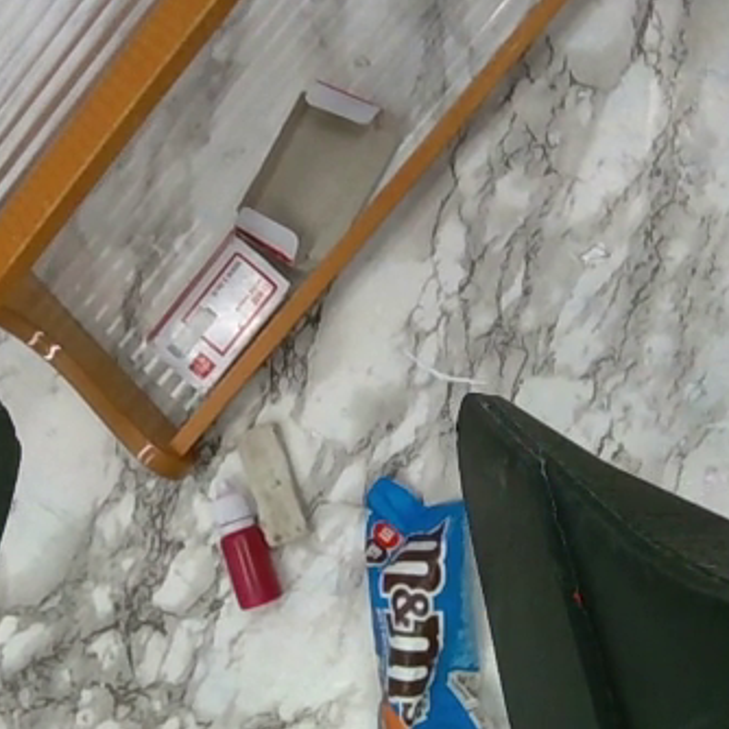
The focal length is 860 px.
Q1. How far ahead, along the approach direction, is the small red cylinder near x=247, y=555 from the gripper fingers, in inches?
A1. 3.2 inches.

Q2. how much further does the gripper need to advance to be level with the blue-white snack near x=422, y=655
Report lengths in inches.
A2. 1.0 inches.

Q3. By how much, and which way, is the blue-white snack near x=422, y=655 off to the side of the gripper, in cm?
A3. Right: 6.4 centimetres.

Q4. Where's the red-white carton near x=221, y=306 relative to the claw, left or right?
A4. Left.

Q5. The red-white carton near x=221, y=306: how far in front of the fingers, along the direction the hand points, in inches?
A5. 7.0 inches.

